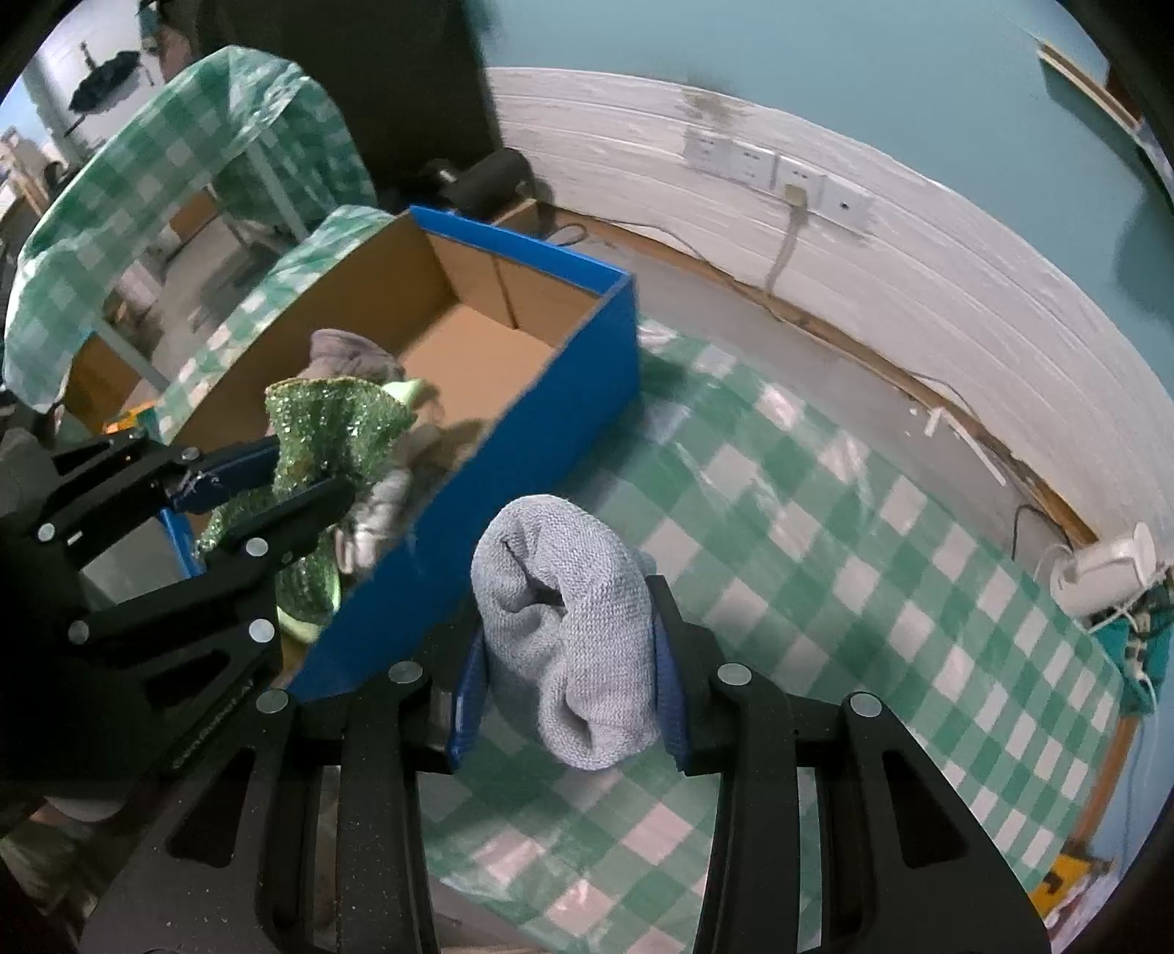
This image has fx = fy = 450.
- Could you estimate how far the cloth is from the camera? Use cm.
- 13.8 cm
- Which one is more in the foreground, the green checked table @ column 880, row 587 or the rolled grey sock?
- the rolled grey sock
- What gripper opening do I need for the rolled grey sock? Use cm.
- 3.6 cm
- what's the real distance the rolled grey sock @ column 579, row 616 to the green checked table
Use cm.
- 26.8 cm
